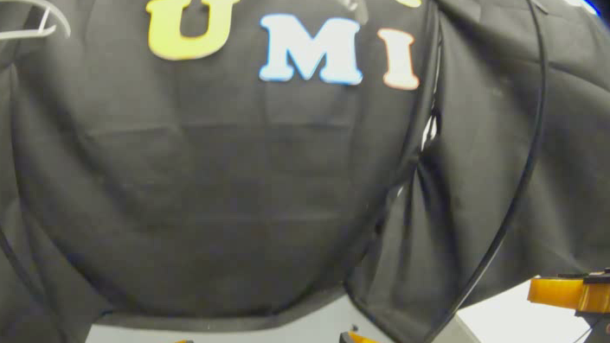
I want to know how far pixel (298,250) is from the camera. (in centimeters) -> Approximately 111 cm
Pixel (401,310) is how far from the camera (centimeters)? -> Approximately 111 cm
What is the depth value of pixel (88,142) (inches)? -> Approximately 29 in
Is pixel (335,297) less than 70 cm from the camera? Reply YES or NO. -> NO
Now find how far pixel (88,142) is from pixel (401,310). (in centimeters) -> Approximately 154 cm
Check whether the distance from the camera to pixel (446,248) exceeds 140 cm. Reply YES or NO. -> NO
